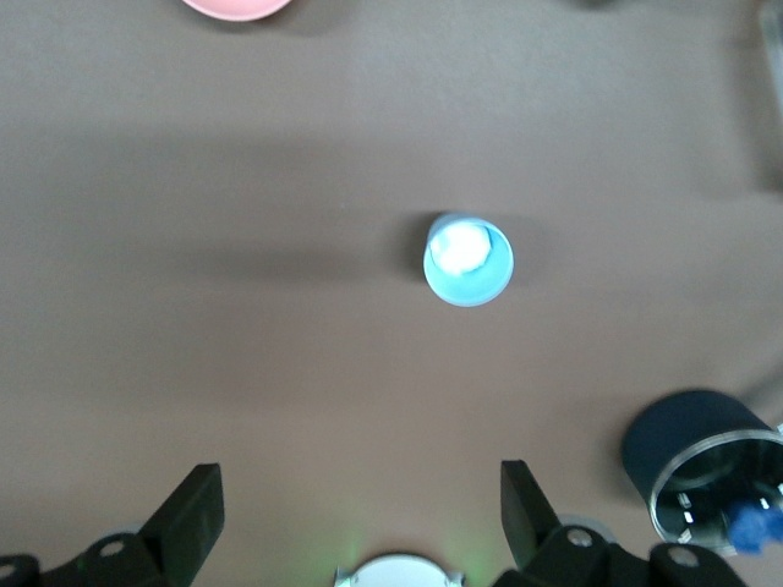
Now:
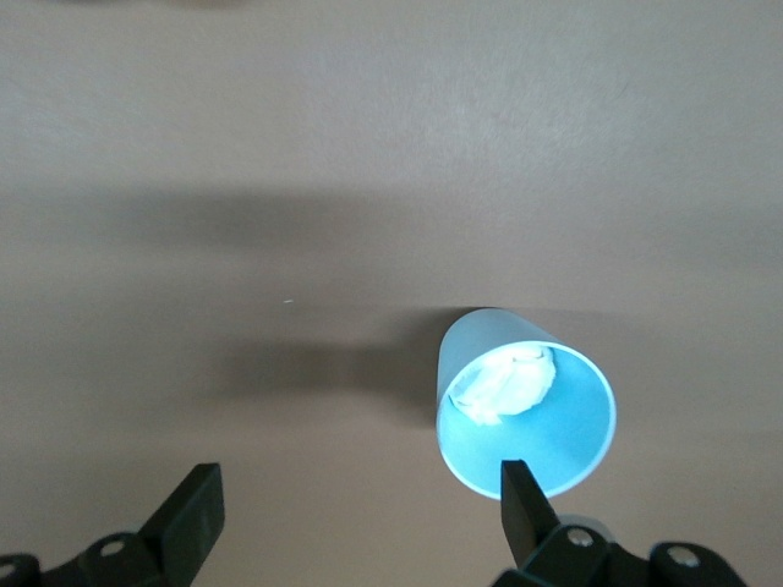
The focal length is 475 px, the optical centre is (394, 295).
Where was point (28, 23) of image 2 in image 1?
[211, 46]
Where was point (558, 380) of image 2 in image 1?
[492, 251]
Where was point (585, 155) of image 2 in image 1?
[518, 123]
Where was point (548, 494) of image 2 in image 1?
[485, 300]
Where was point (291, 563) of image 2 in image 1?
[344, 366]
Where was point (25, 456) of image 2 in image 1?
[191, 297]
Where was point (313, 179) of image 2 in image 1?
[365, 134]
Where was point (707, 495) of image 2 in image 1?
[590, 328]
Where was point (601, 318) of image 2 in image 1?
[527, 218]
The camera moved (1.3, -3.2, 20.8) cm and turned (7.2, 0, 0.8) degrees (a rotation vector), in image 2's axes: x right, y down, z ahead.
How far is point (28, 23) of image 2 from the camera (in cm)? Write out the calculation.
Same point in image 1: (211, 46)
Lens distortion: small
Without the rotation = (211, 46) rotated by (-7.2, 0, -0.8) degrees = (218, 120)
Disparity in x = 218 - 28 = 190 px
Pixels from centre = 218 - 394 = -176 px
Depth = (focal length * move right - pixels from centre * move ahead) / disparity = (475 * 1.3 - (-176) * 20.8) / 190 = (617.5 - (-3660.8)) / 190 = 4278.3 / 190 = 22.5 cm
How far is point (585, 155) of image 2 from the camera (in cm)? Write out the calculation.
Same point in image 1: (518, 123)
Lens distortion: small
Without the rotation = (518, 123) rotated by (-7.2, 0, -0.8) degrees = (512, 186)
Disparity in x = 512 - 585 = -73 px
Pixels from centre = 512 - 394 = 118 px
Depth = (focal length * move right - pixels from centre * move ahead) / disparity = (475 * 1.3 - 118 * 20.8) / (-73) = (617.5 - 2454.4) / (-73) = -1836.9 / (-73) = 25.2 cm
